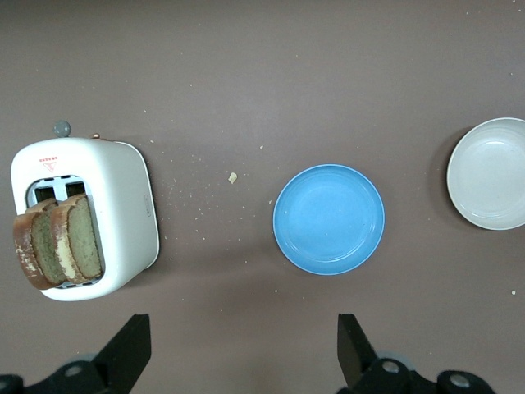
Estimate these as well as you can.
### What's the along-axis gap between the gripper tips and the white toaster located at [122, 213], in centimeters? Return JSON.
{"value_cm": 28.2}

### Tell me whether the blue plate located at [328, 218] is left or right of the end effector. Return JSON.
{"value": "right"}

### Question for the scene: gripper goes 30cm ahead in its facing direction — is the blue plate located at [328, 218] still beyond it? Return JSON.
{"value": true}

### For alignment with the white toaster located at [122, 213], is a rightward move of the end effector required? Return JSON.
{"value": false}

